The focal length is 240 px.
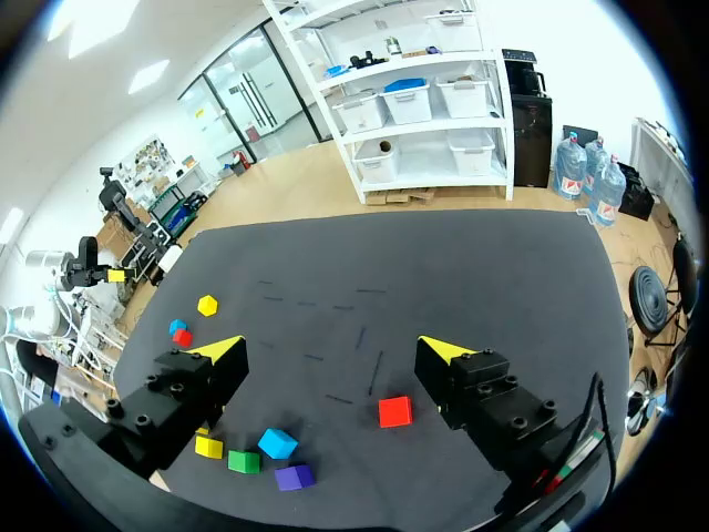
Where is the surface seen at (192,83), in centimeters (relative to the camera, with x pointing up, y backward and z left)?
(311.8, -267.0, 262.5)

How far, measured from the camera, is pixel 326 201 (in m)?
2.095

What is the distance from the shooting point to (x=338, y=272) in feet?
1.289

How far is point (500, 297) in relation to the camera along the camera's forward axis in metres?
0.253

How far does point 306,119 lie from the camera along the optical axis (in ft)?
10.569

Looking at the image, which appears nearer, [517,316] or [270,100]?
[517,316]

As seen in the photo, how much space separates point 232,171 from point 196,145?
0.969m

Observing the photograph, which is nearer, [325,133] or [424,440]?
[424,440]

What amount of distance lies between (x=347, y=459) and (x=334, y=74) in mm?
1613

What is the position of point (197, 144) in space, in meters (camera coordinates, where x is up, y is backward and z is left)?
(2.243, -3.622, 2.795)

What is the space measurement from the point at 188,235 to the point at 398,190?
3101mm

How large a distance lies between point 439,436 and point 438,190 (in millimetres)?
1683

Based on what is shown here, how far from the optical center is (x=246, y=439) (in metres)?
0.237

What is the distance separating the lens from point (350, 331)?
310 millimetres

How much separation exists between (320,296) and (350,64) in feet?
5.911

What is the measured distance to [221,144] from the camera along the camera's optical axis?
3.843 meters

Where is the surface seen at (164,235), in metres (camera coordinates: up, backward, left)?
(0.352, -2.929, 2.744)

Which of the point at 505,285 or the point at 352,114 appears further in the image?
the point at 352,114

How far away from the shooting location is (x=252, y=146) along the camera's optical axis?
3.894 m

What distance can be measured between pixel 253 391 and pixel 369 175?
62.81 inches

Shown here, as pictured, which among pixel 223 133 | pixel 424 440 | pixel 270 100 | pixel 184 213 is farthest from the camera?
pixel 223 133

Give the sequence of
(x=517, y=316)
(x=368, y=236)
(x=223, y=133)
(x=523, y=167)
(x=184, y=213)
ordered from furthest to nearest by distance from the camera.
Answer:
(x=223, y=133), (x=184, y=213), (x=523, y=167), (x=368, y=236), (x=517, y=316)

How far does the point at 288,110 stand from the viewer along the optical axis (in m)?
3.213
